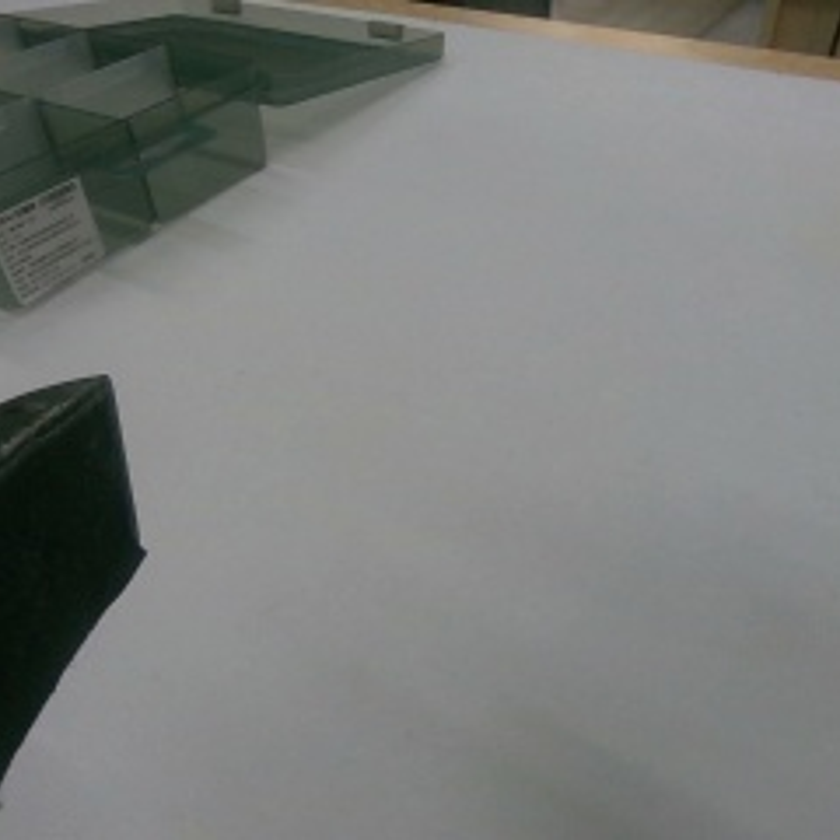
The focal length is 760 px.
1. Looking at the white label, how wide is it in cm? Digits only.
3.2
2. Estimate depth: the white label. [cm] Digits only.
23.4
